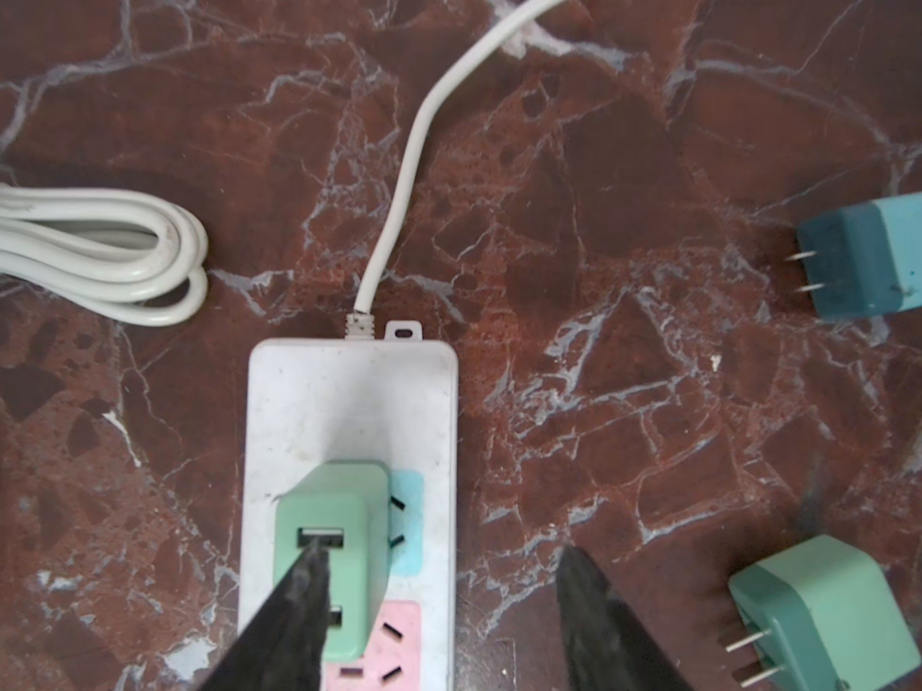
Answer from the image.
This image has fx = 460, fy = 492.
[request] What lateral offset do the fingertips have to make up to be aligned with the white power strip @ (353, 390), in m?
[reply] 0.029 to the left
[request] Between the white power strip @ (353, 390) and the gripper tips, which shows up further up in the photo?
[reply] the white power strip @ (353, 390)
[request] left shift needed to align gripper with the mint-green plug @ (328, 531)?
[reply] yes
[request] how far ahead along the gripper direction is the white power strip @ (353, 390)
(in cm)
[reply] 7.6
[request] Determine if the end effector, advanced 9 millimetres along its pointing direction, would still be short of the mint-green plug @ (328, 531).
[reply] yes
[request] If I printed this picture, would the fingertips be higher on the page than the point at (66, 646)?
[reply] yes
